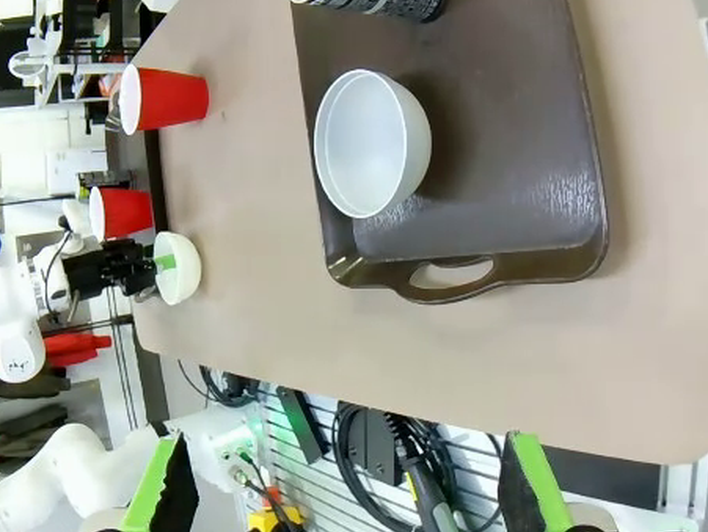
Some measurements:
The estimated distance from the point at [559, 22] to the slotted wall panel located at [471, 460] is 51 centimetres.
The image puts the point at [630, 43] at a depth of 30 centimetres.
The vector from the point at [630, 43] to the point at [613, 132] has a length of 6 centimetres.
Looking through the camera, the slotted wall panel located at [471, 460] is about 66 centimetres away.
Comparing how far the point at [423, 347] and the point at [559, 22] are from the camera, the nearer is the point at [559, 22].
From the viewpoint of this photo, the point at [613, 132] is 32 centimetres away.
